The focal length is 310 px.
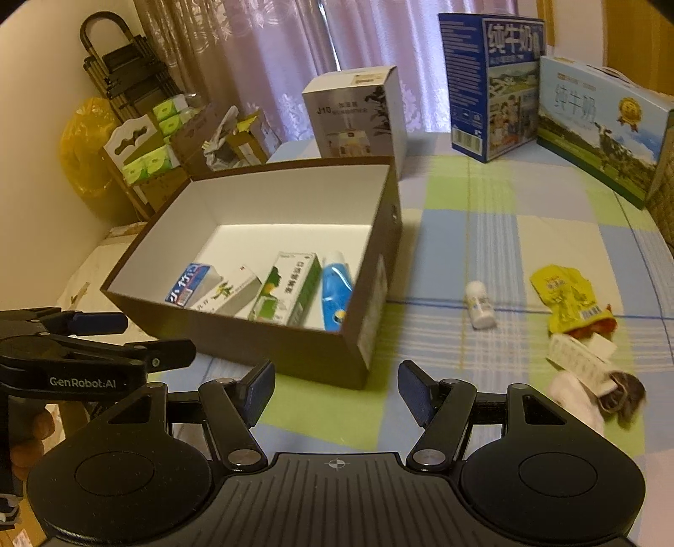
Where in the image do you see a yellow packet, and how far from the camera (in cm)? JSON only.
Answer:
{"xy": [566, 301], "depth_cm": 26.7}

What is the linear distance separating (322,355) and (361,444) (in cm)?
9.4

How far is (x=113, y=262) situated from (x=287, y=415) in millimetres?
1205

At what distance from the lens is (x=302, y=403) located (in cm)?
29.2

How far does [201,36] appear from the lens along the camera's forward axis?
3.578 feet

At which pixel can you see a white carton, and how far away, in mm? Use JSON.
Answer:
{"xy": [578, 355], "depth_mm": 215}

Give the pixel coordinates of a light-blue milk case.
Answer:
[603,126]

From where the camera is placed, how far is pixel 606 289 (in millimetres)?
276

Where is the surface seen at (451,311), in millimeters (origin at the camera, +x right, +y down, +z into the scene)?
(122, 21, 320)

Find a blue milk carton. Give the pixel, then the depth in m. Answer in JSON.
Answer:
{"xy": [490, 84], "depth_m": 0.362}

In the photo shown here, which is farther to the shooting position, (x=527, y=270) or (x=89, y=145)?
(x=89, y=145)

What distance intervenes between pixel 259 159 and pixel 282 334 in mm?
965

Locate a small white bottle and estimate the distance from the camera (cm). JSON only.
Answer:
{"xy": [480, 304], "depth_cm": 29.0}

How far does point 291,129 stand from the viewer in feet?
4.766

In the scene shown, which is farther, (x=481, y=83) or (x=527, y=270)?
(x=481, y=83)

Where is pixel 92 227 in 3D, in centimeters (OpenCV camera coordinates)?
(-120.2, -31.5, 117.7)

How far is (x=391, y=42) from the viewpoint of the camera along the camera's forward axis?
1012mm

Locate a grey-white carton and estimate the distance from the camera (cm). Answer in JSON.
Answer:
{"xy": [357, 111], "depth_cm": 39.8}

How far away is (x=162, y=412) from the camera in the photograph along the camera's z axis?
2.66 inches

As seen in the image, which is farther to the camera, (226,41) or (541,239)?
(226,41)

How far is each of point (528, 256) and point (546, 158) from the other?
28.1 cm

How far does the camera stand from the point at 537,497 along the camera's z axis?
0.039 metres

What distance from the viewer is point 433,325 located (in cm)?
31.5
